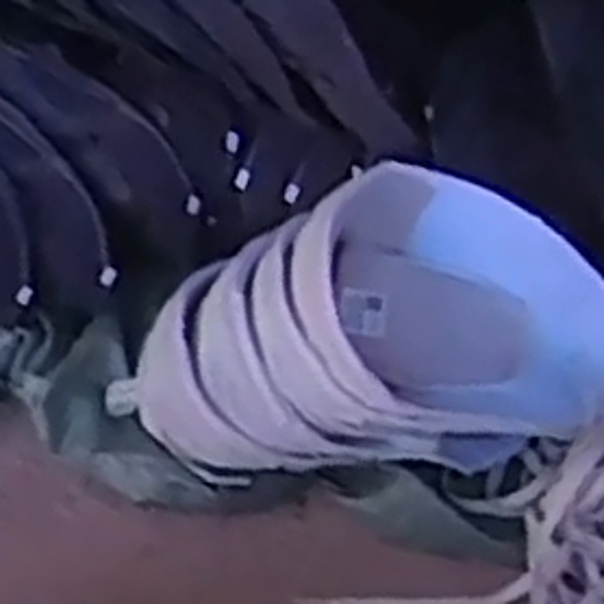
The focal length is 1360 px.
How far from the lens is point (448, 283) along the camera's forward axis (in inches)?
29.75

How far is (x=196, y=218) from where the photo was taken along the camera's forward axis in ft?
2.63

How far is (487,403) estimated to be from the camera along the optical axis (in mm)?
740

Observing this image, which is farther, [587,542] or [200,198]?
[200,198]

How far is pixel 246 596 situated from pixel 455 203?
0.799 ft

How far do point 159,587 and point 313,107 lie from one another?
0.28 meters

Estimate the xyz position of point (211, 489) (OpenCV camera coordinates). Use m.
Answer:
(-0.050, 0.105, 0.763)

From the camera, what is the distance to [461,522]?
0.75 m

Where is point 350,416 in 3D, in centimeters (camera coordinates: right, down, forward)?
(2.6, 6.0, 70.9)

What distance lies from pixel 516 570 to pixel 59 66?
39.4cm

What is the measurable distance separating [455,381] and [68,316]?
0.23 metres

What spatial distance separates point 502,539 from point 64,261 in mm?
300

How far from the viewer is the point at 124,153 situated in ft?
2.63

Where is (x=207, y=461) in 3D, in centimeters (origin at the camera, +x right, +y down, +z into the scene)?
(-5.2, 8.9, 75.6)

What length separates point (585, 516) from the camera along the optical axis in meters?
0.71

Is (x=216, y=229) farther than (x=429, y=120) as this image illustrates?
Yes

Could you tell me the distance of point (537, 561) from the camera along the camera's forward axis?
746 mm

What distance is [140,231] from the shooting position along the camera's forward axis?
802mm

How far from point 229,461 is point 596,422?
0.673 feet

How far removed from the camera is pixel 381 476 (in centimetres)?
76.0
